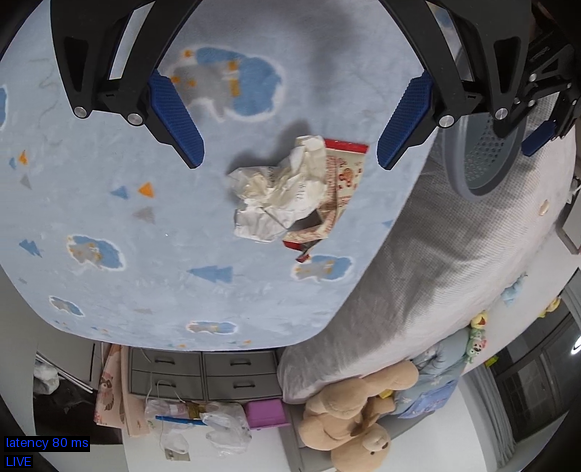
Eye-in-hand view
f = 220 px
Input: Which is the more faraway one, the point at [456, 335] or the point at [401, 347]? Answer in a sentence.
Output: That's the point at [456, 335].
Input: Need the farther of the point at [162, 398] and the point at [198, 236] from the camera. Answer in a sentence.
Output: The point at [162, 398] is farther.
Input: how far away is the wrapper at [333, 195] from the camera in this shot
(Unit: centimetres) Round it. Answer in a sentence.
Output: The wrapper at [333, 195] sits about 19 cm away.
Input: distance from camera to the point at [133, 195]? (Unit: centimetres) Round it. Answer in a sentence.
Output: That's 16 cm.
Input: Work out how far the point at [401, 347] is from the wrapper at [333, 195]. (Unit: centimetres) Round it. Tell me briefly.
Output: Straight line: 65 cm.
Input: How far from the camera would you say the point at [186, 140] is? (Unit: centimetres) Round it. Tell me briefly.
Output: 9 cm, roughly.
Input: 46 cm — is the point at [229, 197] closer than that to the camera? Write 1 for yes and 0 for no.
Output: 1
